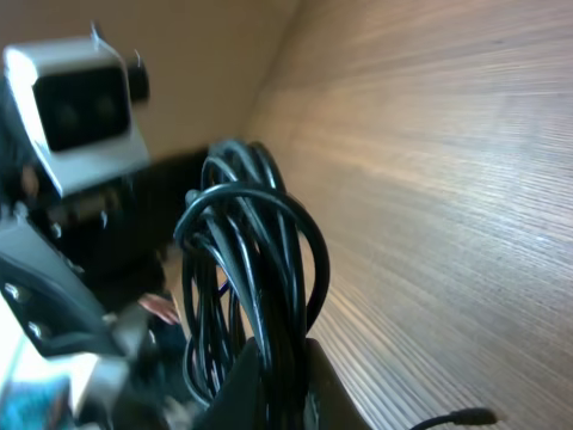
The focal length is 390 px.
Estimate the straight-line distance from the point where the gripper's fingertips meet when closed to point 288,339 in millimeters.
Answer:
12

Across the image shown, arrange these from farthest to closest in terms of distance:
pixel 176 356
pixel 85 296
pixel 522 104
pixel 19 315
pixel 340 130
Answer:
pixel 176 356
pixel 340 130
pixel 522 104
pixel 19 315
pixel 85 296

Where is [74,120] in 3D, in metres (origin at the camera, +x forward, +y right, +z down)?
(0.177, -0.098, -0.044)

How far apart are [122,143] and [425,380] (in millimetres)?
279

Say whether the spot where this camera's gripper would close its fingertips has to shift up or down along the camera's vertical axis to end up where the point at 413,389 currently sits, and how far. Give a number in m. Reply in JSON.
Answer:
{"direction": "down", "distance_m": 0.107}

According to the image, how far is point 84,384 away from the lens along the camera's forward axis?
79.69 inches

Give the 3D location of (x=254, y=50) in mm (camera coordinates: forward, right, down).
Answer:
(833, -68, -354)

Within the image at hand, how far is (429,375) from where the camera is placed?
0.305 metres

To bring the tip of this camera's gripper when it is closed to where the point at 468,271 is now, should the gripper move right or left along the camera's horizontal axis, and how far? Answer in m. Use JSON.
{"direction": "right", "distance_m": 0.145}

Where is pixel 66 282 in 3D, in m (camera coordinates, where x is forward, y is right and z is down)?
(0.142, -0.081, 0.025)

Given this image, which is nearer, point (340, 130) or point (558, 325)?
point (558, 325)

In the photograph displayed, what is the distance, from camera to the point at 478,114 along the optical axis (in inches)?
13.72

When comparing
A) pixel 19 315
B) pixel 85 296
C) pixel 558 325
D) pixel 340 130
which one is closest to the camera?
pixel 85 296

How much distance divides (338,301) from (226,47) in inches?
24.36

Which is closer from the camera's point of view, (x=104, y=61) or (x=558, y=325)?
(x=104, y=61)

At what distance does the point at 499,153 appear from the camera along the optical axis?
0.318 metres

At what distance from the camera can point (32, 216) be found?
18.3 cm

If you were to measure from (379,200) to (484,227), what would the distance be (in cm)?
12.9

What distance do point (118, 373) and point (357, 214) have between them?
2.358 m

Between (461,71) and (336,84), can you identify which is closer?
(461,71)

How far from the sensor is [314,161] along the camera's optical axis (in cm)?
56.0

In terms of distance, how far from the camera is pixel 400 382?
32.3 cm

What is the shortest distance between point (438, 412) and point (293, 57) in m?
0.660

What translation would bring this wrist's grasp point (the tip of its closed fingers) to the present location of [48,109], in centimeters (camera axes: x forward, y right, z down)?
(7.2, -10.4, -8.1)

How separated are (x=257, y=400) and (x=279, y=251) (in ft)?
0.121

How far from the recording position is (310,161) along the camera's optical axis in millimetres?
570

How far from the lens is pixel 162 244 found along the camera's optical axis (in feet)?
0.699
